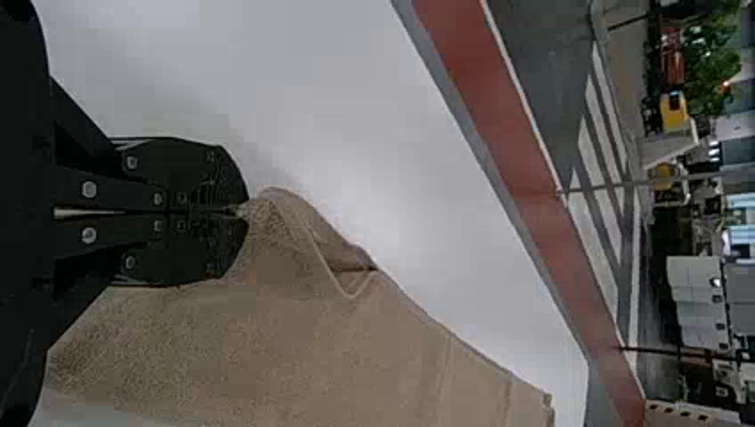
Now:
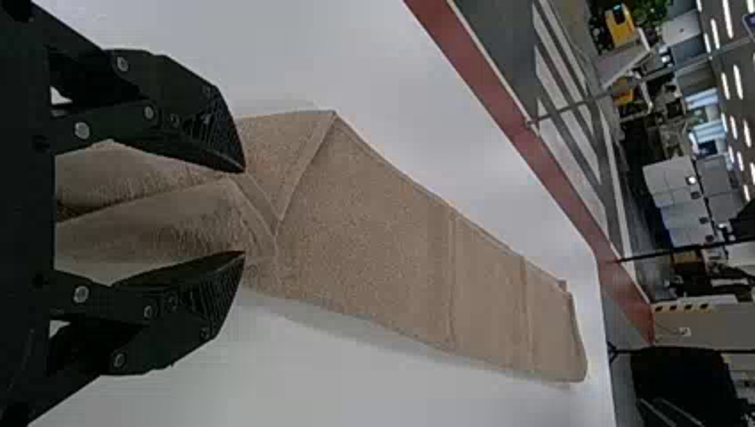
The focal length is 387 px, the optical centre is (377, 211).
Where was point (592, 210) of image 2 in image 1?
[603, 289]
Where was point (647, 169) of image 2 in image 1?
[671, 260]
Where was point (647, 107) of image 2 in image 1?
[684, 198]
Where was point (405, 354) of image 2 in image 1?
out of view
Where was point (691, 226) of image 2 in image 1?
[706, 329]
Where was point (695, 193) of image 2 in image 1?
[717, 296]
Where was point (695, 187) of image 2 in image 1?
[718, 290]
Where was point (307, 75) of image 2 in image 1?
[340, 197]
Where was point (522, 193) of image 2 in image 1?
[526, 304]
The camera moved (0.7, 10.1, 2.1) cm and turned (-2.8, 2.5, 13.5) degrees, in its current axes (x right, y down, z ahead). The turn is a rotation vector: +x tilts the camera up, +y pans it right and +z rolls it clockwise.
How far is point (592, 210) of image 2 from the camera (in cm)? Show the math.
In image 1: (603, 289)
Lens distortion: small
Without the rotation = (603, 289) rotated by (2.8, -2.5, -13.5) degrees = (589, 217)
Disparity in y = 217 - 210 = 7 px, too small to triangulate
Depth ≈ 460.1 cm
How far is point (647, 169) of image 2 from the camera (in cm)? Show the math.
In image 1: (671, 260)
Lens distortion: small
Without the rotation = (671, 260) rotated by (2.8, -2.5, -13.5) degrees = (646, 174)
Disparity in y = 174 - 169 = 5 px, too small to triangulate
Depth ≈ 713.0 cm
